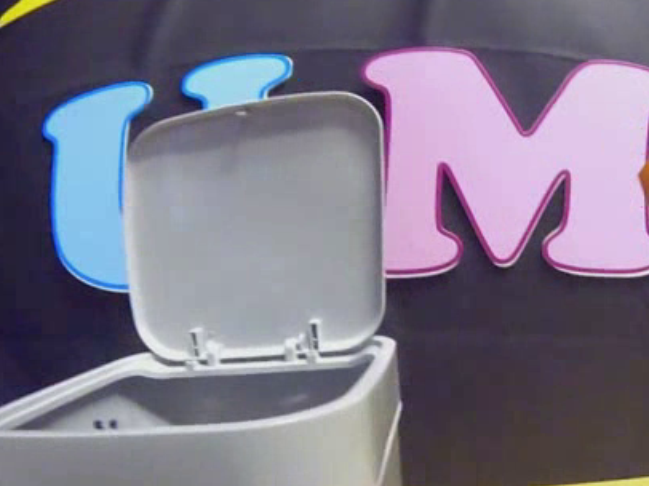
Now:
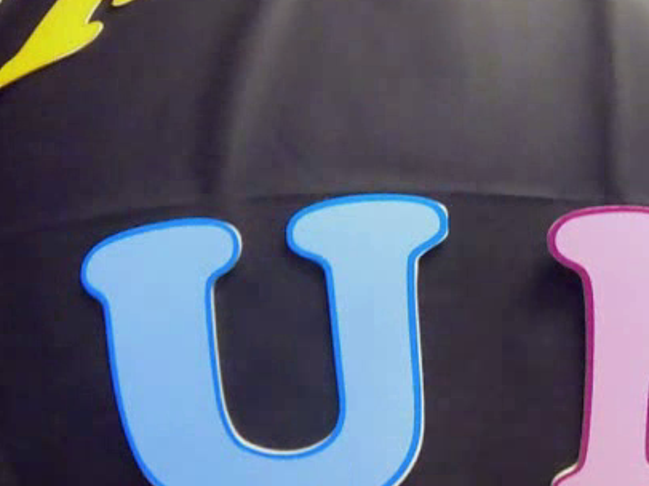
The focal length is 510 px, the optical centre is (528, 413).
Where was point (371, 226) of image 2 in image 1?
[238, 73]
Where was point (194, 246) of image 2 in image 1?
[120, 98]
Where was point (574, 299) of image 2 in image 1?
[380, 114]
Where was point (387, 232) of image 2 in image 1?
[248, 76]
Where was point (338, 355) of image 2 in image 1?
hidden
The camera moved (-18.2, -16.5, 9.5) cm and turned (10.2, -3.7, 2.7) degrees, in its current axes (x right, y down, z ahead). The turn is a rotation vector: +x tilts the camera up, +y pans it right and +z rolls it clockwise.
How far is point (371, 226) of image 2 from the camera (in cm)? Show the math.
Match in image 1: (238, 73)
Lens distortion: too large to triangulate
Estimated depth ≈ 36.9 cm
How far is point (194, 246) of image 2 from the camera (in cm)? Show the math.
Match in image 1: (120, 98)
Lens distortion: too large to triangulate
Estimated depth ≈ 33.5 cm
